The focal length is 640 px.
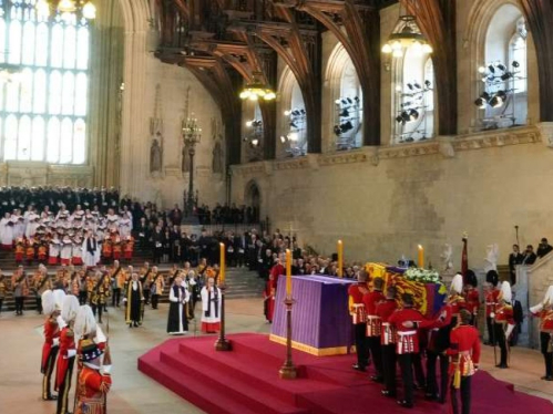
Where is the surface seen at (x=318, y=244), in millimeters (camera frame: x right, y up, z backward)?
(1759, -1547, -26775)

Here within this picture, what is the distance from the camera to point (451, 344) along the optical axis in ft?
25.1

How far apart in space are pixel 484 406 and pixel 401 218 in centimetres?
1410

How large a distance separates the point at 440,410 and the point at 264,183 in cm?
2397

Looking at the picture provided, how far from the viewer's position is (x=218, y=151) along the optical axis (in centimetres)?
3424

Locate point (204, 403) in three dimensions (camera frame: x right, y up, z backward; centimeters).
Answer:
(-105, -288, -949)

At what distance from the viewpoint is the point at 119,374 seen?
11.7 m

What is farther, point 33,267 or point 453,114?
point 33,267

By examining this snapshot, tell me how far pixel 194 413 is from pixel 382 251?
14.6 metres

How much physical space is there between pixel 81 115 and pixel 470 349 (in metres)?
33.3

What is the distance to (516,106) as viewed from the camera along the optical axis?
1877 cm

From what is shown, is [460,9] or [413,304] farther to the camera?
[460,9]

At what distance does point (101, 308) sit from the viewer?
17963mm

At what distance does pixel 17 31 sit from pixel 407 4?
24880 millimetres

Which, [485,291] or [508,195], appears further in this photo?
[508,195]

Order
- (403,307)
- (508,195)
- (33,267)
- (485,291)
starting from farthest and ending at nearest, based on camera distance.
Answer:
(33,267)
(508,195)
(485,291)
(403,307)

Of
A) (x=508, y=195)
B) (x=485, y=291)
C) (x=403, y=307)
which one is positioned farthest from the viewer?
(x=508, y=195)

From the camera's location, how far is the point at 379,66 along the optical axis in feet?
76.7

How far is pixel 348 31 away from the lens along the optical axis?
23.1 meters

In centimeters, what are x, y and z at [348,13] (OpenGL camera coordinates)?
(255, 683, -2264)

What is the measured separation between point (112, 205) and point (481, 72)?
57.9 ft

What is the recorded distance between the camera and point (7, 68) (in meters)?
32.5

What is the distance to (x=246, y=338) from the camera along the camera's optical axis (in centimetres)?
1188
